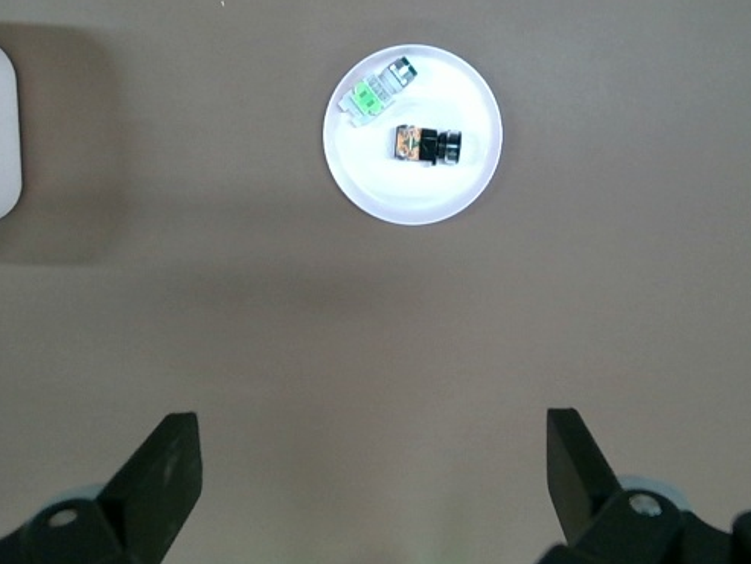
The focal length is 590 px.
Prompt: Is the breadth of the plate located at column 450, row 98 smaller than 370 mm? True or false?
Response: true

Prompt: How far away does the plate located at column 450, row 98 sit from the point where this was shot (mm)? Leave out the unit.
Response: 615

